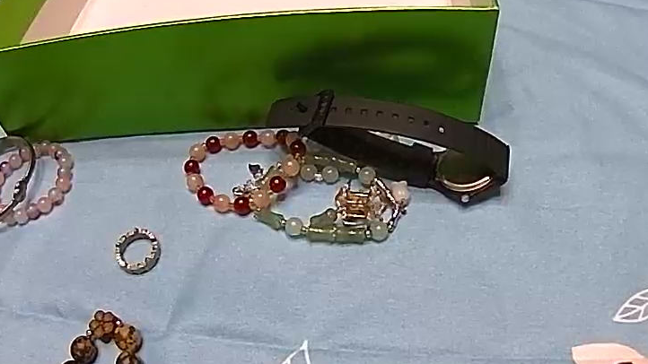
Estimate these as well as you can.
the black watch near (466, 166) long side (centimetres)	10.9
